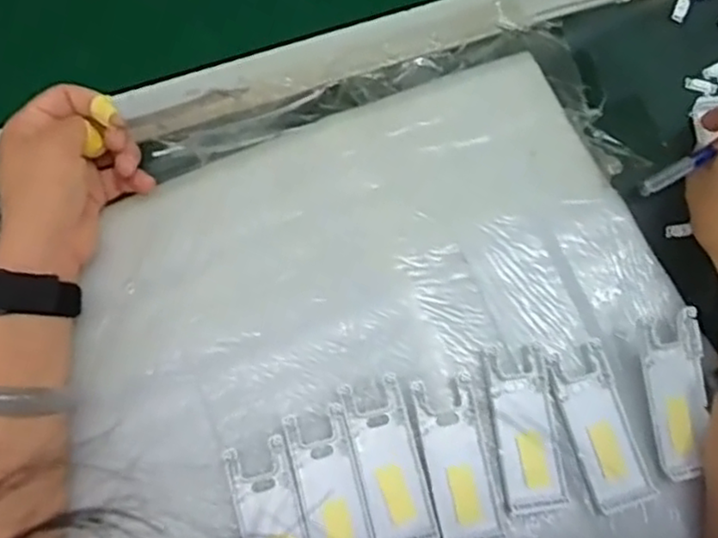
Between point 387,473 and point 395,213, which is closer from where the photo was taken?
point 387,473

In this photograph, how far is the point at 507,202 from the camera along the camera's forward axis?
0.477m

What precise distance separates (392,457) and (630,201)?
0.252 m

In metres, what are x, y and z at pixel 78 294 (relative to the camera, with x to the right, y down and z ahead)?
(-0.178, 0.017, 0.443)

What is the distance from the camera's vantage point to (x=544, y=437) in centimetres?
43.3

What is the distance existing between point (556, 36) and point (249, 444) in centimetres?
36.8

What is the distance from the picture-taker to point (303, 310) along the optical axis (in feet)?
1.504

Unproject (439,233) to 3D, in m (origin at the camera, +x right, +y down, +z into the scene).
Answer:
(0.056, -0.024, 0.472)

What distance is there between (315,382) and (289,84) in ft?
0.707

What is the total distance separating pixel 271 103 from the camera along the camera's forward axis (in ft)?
1.631

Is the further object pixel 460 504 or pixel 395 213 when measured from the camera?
pixel 395 213

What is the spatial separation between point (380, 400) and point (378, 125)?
194 mm

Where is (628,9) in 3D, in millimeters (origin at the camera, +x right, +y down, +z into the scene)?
(207, -199, 532)

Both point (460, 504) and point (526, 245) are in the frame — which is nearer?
point (460, 504)

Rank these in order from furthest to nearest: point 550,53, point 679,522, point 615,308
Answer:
point 550,53, point 615,308, point 679,522

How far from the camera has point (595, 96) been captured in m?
0.514

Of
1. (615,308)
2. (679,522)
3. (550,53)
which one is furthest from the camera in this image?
(550,53)

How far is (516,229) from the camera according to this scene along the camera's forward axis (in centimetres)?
47.5

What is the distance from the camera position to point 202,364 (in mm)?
450

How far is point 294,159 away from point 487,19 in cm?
17.9

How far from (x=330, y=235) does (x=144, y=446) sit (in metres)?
0.184

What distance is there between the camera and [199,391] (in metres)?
0.446

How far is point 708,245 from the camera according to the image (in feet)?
1.426
